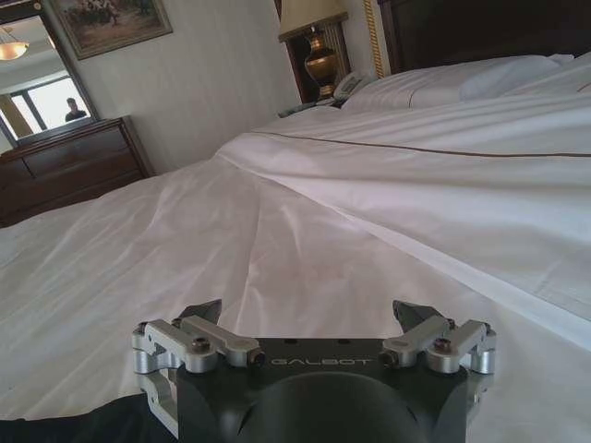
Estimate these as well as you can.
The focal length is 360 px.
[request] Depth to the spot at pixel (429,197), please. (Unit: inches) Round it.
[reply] 18 inches
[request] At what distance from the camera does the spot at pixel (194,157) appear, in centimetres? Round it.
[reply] 340 centimetres
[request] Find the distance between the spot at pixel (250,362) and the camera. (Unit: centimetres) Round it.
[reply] 13 centimetres
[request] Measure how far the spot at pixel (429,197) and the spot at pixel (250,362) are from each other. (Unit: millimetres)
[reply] 382 millimetres
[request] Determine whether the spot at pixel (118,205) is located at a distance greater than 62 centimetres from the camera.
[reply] Yes
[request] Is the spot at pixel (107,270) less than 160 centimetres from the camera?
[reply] Yes
